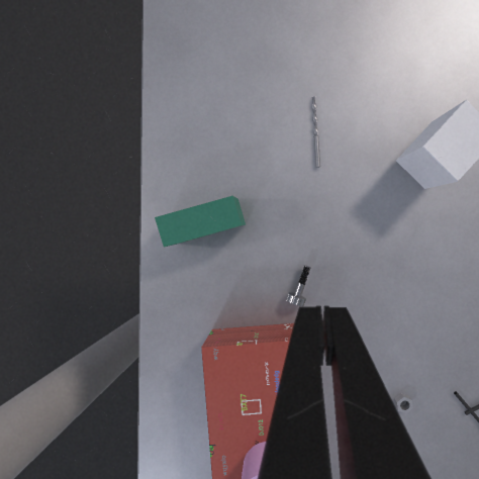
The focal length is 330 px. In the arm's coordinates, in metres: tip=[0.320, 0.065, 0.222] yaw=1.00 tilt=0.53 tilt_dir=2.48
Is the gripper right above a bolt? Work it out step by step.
Bolt: pixel (299, 289)
Going straight down, the gripper lands at: (292, 255)
Gap right in the image ≈ 0.007 m
Gap up in the image ≈ -0.033 m
Image right, in the arm's axes = (cos(yaw), sin(yaw)) = (cos(1.00), sin(1.00)) = (0.540, 0.841)
Image up, in the arm's axes = (-sin(yaw), cos(yaw)) = (-0.841, 0.540)
Move = gap right × image right + gap up × image up = 0.007 × (0.540, 0.841) + (-0.033) × (-0.841, 0.540) = (0.032, -0.012) m
Target = tip + move = (0.320, 0.065) + (0.032, -0.012) = (0.352, 0.053) m
Length of the move = √(0.032² + (-0.012)²) = 0.034 m
Lined up (within 0.02 m)? 0.034 ≥ 0.02, so no
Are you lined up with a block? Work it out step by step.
Block: pixel (200, 220)
Going straight down, the gripper lands at: (292, 255)
Gap right in the image ≈ -0.083 m
Gap up in the image ≈ 0.035 m
Image right, in the arm's axes = (cos(yaw), sin(yaw)) = (cos(1.00), sin(1.00)) = (0.540, 0.841)
Image up, in the arm's axes = (-sin(yaw), cos(yaw)) = (-0.841, 0.540)
Move = gap right × image right + gap up × image up = -0.083 × (0.540, 0.841) + 0.035 × (-0.841, 0.540) = (-0.074, -0.051) m
Target = tip + move = (0.320, 0.065) + (-0.074, -0.051) = (0.246, 0.014) m
Length of the move = √((-0.074)² + (-0.051)²) = 0.090 m
Lined up (within 0.02 m)? 0.090 ≥ 0.02, so no
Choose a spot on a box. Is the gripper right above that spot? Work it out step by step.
Box: pixel (241, 392)
Going straight down, the gripper lands at: (292, 255)
Gap right in the image ≈ -0.047 m
Gap up in the image ≈ -0.117 m
Image right, in the arm's axes = (cos(yaw), sin(yaw)) = (cos(1.00), sin(1.00)) = (0.540, 0.841)
Image up, in the arm's axes = (-sin(yaw), cos(yaw)) = (-0.841, 0.540)
Move = gap right × image right + gap up × image up = -0.047 × (0.540, 0.841) + (-0.117) × (-0.841, 0.540) = (0.073, -0.103) m
Target = tip + move = (0.320, 0.065) + (0.073, -0.103) = (0.393, -0.038) m
Length of the move = √(0.073² + (-0.103)²) = 0.126 m
Lined up (within 0.02 m)? 0.126 ≥ 0.02, so no
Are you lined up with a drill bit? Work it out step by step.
Drill bit: pixel (315, 134)
Going straight down, the gripper lands at: (292, 255)
Gap right in the image ≈ 0.023 m
Gap up in the image ≈ 0.120 m
Image right, in the arm's axes = (cos(yaw), sin(yaw)) = (cos(1.00), sin(1.00)) = (0.540, 0.841)
Image up, in the arm's axes = (-sin(yaw), cos(yaw)) = (-0.841, 0.540)
Move = gap right × image right + gap up × image up = 0.023 × (0.540, 0.841) + 0.120 × (-0.841, 0.540) = (-0.088, 0.084) m
Target = tip + move = (0.320, 0.065) + (-0.088, 0.084) = (0.232, 0.149) m
Length of the move = √((-0.088)² + 0.084²) = 0.122 m
Lined up (within 0.02 m)? 0.122 ≥ 0.02, so no
